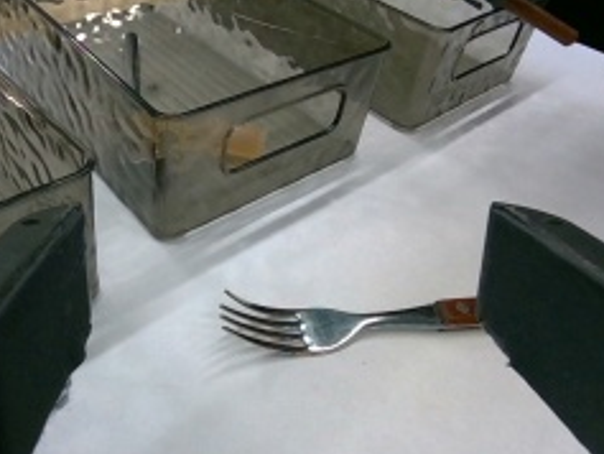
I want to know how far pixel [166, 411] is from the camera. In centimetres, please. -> 21.4 cm
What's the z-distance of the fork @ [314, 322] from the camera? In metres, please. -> 0.256 m
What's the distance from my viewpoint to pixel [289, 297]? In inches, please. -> 10.5 in
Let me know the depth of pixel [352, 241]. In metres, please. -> 0.302 m
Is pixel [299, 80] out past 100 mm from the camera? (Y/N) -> Y
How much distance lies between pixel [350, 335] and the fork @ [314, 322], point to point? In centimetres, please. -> 1.7 cm
